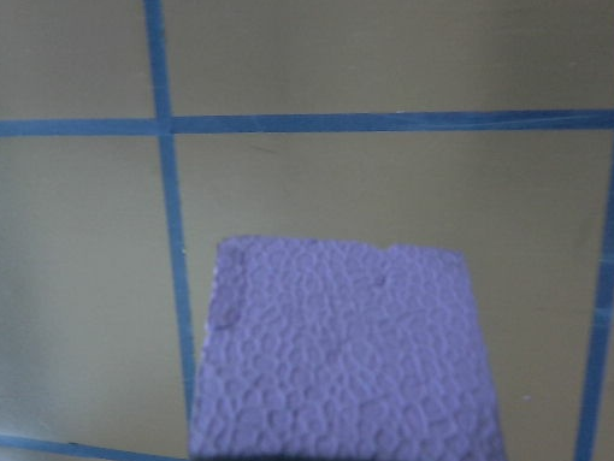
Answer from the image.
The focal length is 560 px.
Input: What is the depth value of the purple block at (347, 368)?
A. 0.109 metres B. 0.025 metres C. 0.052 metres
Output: A
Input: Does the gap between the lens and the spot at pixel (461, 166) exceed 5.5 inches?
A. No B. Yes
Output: B
